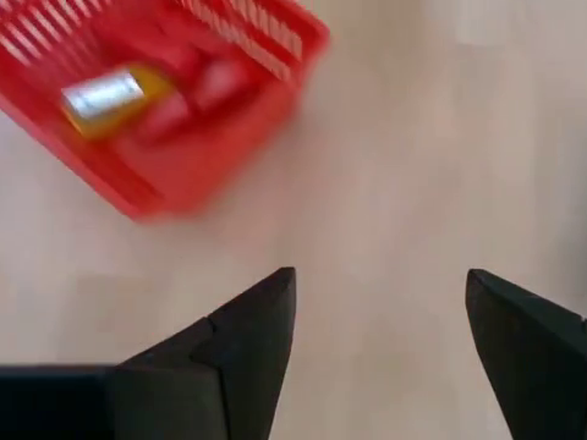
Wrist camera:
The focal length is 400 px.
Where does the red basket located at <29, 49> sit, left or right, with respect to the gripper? Left.
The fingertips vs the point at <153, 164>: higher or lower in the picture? Lower.
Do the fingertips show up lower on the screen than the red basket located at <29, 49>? Yes.
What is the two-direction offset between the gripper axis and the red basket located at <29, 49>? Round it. Left by 7 in; up by 3 in.
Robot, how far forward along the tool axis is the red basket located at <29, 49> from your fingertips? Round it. 5 in.
